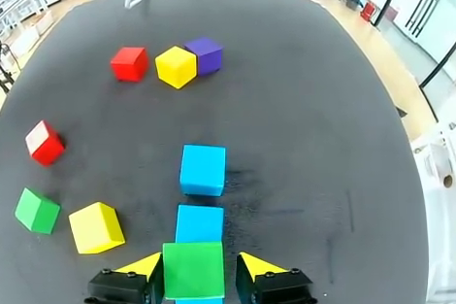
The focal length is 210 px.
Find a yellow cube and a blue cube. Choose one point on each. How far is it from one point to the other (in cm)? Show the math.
Yellow cube: at (177, 64), depth ≈ 17.3 cm
Blue cube: at (203, 169), depth ≈ 14.2 cm
Difference in the image plane ≈ 10.8 cm
Depth difference = 17.3 - 14.2 = 3.1 cm
Total distance = sqrt(difference in the image plane^2 + depth difference^2) = sqrt(10.8^2 + 3.1^2) = 11.2 cm
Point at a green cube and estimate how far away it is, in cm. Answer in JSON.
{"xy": [192, 265], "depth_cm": 9.4}
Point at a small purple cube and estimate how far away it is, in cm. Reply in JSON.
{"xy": [209, 52], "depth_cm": 18.1}
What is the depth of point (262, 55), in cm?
22.4
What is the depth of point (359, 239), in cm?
15.6
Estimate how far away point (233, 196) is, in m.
0.167
